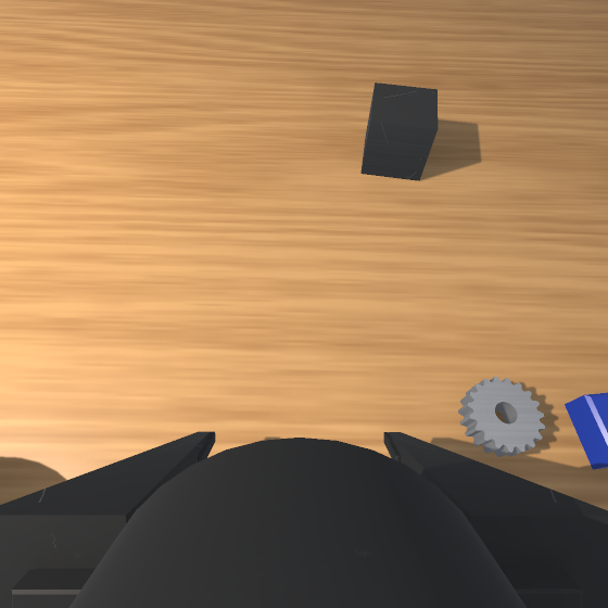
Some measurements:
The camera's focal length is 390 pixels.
Euclidean distance the spot at (38, 450) to the cube at (400, 131): 9.7 inches
range offset the spot at (345, 260) behind the gear at (511, 412): 2.0 inches
foreground pick, the spot at (38, 450) vs the cube at (400, 131): the spot at (38, 450)
farther one between the spot at (112, 62) and the spot at (54, 352): the spot at (112, 62)
